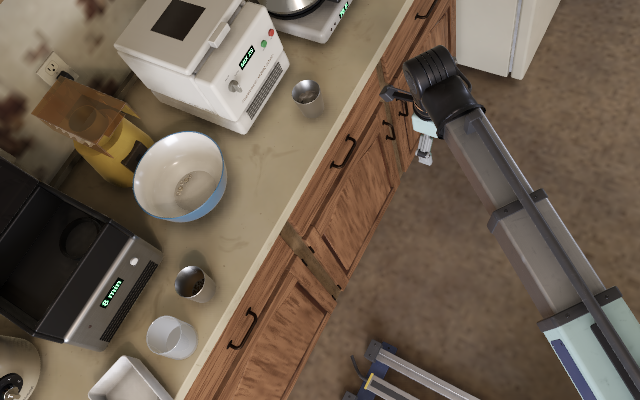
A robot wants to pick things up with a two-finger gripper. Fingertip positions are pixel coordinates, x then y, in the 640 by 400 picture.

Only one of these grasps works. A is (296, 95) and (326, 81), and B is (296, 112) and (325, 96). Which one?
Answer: B

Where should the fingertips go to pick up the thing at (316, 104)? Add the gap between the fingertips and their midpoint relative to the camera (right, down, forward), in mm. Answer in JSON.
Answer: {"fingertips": [[298, 113], [325, 100]], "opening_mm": 73, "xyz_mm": [-19, -227, 1317]}

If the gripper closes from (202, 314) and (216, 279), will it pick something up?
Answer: No

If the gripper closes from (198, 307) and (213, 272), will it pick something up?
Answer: Yes

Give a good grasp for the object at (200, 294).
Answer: [[198, 305], [215, 277]]

